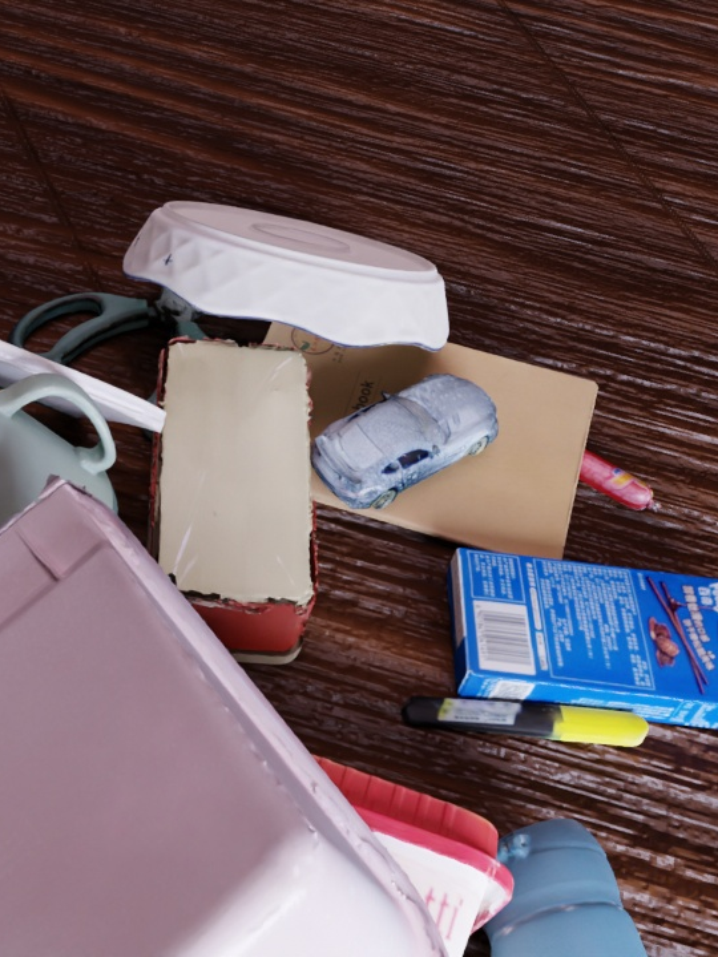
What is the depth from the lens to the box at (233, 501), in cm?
64.3
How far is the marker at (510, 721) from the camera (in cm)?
61.8
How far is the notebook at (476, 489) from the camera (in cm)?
73.7
